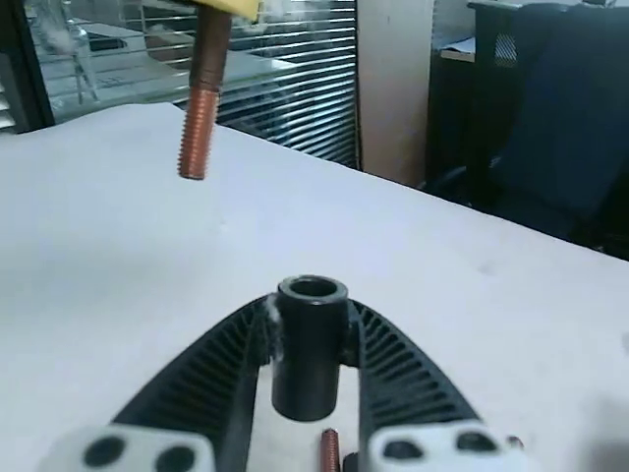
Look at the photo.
gripper aperture needed for the black sleeve @ column 308, row 360, in millimetres? Just the number. -> 20
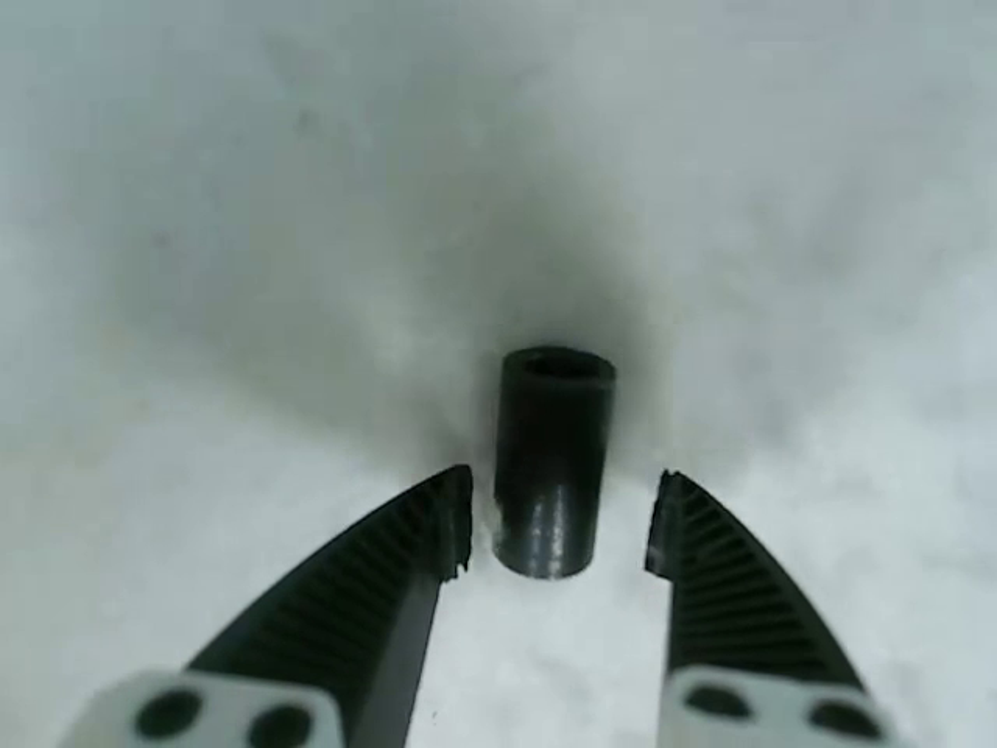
gripper aperture needed for the short black sleeve @ column 550, row 462, in millimetres? Just the number. -> 17
